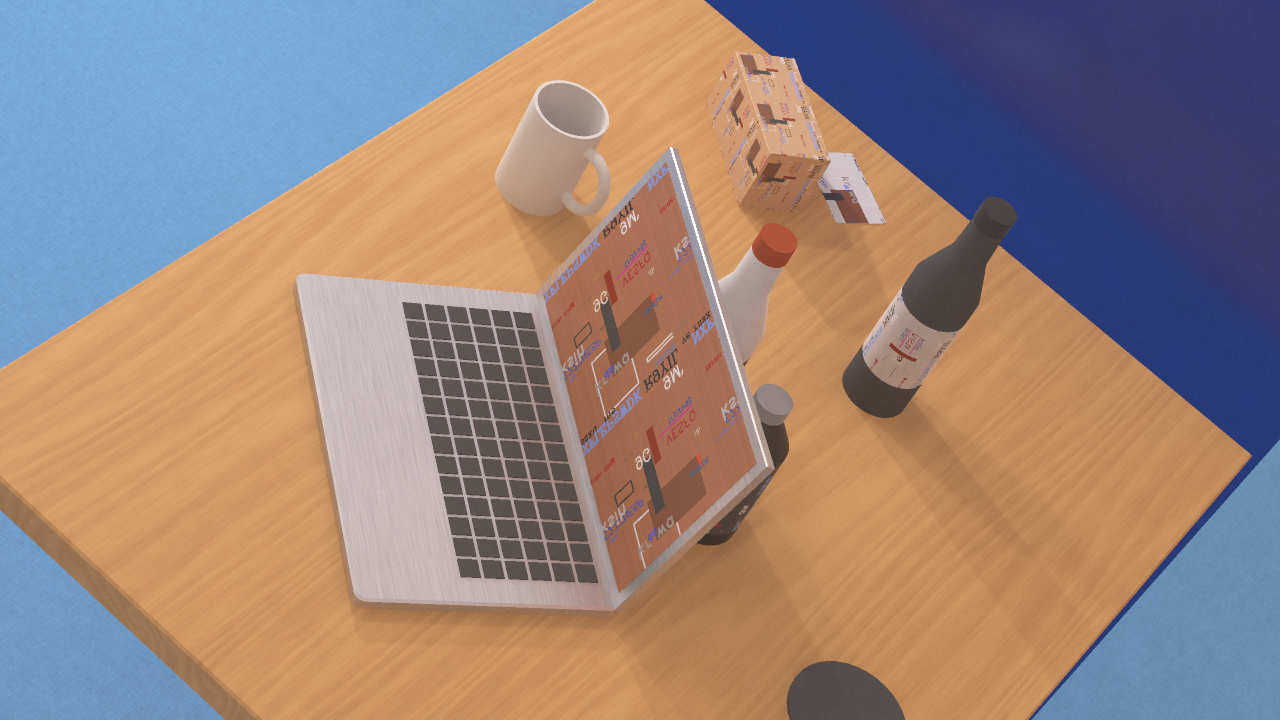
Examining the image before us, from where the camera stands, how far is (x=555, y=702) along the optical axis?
199.2 cm

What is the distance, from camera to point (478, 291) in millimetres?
2212

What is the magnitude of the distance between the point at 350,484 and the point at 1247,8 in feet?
3.00

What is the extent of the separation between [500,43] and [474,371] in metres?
1.50

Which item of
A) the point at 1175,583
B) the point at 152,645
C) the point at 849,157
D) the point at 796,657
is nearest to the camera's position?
the point at 152,645

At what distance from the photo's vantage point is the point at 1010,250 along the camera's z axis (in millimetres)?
2652

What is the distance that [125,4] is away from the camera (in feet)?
11.06

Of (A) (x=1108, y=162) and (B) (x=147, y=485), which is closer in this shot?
(B) (x=147, y=485)

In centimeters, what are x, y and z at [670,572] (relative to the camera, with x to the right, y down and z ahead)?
(2.3, 16.4, 211.5)

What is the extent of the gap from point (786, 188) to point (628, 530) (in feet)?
1.54

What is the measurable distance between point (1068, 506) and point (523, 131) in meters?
0.56

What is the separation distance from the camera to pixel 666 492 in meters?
2.03

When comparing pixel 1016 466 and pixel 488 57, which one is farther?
pixel 488 57

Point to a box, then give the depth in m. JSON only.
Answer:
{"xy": [767, 132], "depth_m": 2.389}

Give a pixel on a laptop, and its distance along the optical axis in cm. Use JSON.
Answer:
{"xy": [535, 420], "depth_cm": 214.5}

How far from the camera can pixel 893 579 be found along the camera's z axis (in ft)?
7.22

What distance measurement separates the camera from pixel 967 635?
7.196ft

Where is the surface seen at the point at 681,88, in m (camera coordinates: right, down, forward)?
(0.038, -0.247, 2.495)

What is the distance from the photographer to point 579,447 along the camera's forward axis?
2138 millimetres
